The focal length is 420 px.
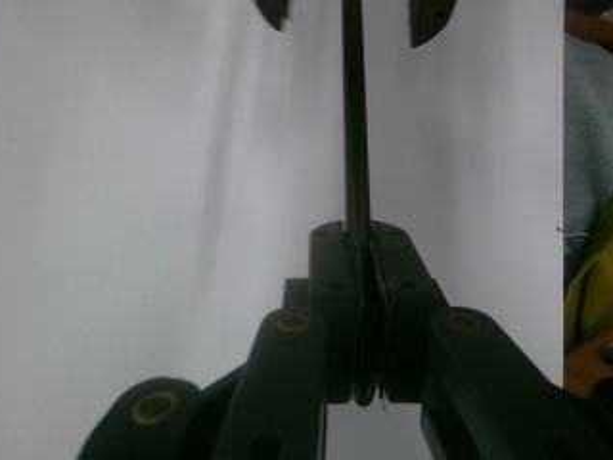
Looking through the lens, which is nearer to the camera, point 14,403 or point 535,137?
point 14,403

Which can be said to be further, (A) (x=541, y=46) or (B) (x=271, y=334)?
(A) (x=541, y=46)

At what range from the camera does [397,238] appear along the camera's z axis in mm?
102

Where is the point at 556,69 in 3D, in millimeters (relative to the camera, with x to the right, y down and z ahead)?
(118, -75, 191)

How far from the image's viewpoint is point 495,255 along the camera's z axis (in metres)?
0.169

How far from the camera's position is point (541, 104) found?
0.186 m

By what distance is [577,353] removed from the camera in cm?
23.4

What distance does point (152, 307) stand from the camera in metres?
0.146

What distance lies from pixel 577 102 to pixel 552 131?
0.097 metres

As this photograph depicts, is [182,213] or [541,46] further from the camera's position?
[541,46]

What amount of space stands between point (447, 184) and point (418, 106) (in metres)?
0.036

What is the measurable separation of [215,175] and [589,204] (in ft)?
0.760

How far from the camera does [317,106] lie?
0.170 m

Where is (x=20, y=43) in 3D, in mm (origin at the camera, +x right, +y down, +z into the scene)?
(-107, -70, 156)

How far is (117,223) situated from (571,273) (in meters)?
0.259

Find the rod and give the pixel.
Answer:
(353, 123)

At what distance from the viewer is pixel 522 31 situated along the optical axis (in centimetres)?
19.2

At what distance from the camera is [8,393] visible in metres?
0.135
